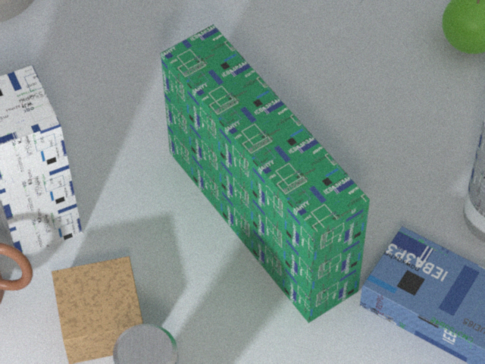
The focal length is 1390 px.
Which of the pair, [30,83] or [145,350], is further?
[30,83]

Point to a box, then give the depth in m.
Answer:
[264,173], 1.192 m

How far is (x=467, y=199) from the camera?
1333 mm

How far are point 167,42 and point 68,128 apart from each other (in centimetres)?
14.8

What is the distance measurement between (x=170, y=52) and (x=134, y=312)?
0.238 meters

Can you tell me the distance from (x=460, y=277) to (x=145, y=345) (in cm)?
31.6

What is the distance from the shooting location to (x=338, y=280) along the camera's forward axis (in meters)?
1.263

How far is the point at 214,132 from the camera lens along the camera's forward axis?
1.250 m

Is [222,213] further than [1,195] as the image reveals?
Yes

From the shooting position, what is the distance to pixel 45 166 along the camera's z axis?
123.7 cm

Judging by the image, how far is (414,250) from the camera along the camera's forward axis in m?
1.291

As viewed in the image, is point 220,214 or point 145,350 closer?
point 145,350

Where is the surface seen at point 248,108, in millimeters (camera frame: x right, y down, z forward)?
(6, -65, 1230)

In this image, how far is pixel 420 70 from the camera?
4.780 ft

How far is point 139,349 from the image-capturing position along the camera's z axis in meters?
1.131

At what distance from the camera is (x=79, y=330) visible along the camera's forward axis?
1.238 meters

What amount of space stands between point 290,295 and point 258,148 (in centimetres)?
16.5

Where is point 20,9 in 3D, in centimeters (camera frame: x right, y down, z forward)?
(-23.8, -18.5, 149.5)
